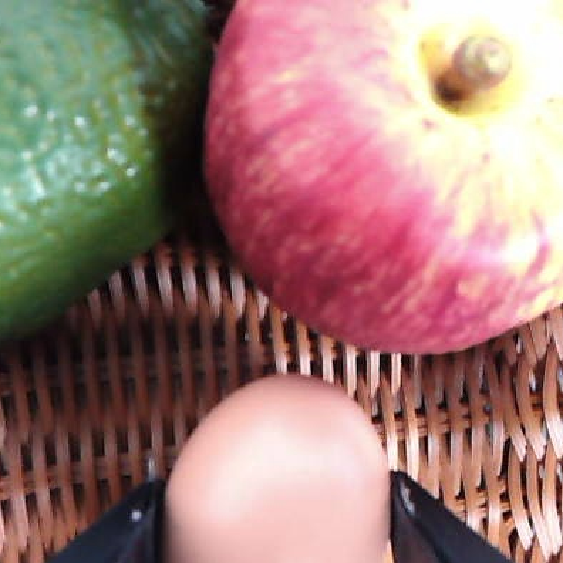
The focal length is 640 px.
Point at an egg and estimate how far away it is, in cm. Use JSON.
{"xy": [277, 532], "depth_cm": 10.2}
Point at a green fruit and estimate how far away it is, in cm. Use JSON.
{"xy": [4, 145], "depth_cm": 9.0}
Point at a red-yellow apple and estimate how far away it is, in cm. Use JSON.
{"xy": [431, 169], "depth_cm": 7.8}
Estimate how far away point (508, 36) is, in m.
0.079
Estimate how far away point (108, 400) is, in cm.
14.5
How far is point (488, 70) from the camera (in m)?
0.078
